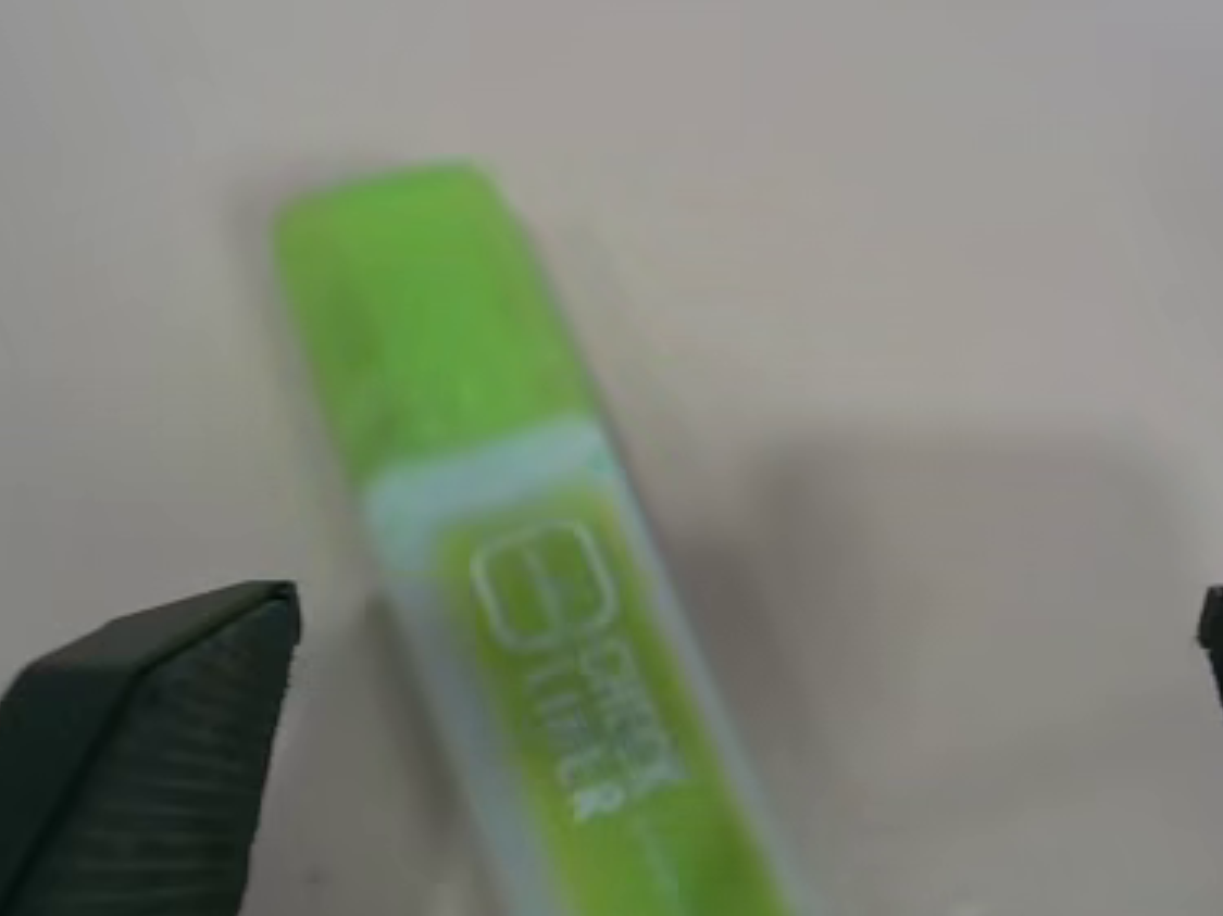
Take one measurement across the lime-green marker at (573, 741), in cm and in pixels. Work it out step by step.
Actual size ≈ 2.2 cm
Endpoints: (460, 785), (713, 689)
Size in pixels = √((713 − 460)² + (785 − 689)²) = 271 px
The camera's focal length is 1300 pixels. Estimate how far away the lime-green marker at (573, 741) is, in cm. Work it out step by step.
Depth = focal length × actual size / size in pixels = 1300 × 2.2 / 271 = 10.6 cm
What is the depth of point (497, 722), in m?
0.106
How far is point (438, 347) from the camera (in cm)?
11.8
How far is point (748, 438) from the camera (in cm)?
13.1
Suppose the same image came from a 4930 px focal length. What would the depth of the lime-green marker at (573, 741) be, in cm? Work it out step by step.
Depth = focal length × actual size / size in pixels = 4930 × 2.2 / 271 = 40.0 cm
